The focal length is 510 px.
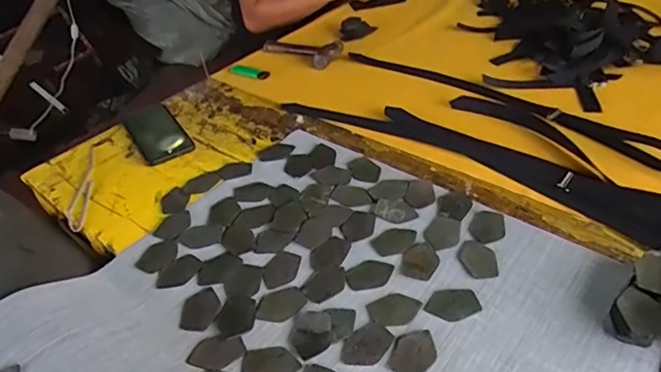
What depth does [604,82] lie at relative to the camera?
84.6 centimetres

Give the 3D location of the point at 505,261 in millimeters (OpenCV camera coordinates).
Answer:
(199, 86, 575)

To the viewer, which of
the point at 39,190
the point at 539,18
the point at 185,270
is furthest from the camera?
the point at 539,18

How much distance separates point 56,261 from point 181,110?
0.351m

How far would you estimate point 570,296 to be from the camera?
0.537 m

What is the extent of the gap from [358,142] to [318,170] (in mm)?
95

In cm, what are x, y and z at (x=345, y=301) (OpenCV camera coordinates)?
(1.6, 12.4, 54.8)

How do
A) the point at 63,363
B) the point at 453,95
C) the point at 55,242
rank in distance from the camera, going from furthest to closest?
the point at 453,95, the point at 55,242, the point at 63,363

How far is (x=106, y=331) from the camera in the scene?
51.4cm

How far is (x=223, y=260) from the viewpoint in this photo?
60.9 cm

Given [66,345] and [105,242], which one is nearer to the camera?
[66,345]

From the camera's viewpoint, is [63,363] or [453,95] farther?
[453,95]

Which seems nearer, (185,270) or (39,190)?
(185,270)

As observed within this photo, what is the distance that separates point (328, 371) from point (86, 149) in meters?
0.565

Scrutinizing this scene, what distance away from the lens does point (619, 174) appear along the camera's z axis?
0.657 metres

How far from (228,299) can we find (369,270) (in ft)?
0.534

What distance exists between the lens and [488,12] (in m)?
1.122

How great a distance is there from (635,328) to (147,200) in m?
0.598

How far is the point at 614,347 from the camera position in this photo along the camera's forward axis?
0.490 meters

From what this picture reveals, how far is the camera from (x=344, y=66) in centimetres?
98.3

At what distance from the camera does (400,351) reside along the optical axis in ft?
1.639

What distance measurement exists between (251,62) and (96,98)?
1980mm

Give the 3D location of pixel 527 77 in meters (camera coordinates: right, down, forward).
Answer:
(0.345, -0.191, 0.889)
